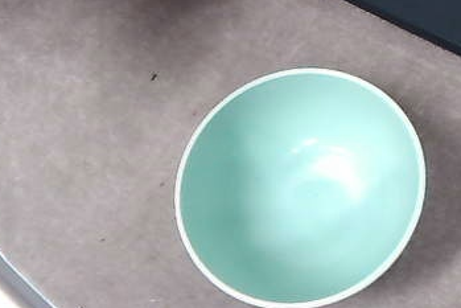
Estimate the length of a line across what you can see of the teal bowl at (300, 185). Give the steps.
True size: about 12.2 cm
Opposite edges: (176, 189), (424, 189)
Size in pixels = 424 - 176 = 248 px
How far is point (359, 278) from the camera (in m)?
0.279
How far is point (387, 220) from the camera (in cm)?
30.3
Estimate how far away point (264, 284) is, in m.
0.302
